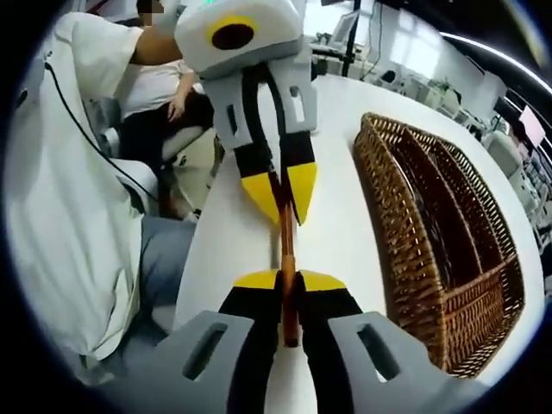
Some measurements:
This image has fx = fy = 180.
Input: Which is farther away in this picture, pixel (345, 230) or pixel (228, 112)?
Output: pixel (345, 230)
Input: I need to know which is nearer the camera, pixel (427, 248) or pixel (366, 230).
Output: pixel (427, 248)
Input: What is the direct line distance between pixel (335, 266) and pixel (427, 248) in metres?
Output: 0.080
Input: What is the depth value of pixel (335, 266) in metres?
Output: 0.145
Input: How far off is pixel (268, 276) from whoever took this picture in metres?
Output: 0.099
Input: Distance, pixel (228, 112) to pixel (366, 230) in metres?
Output: 0.166
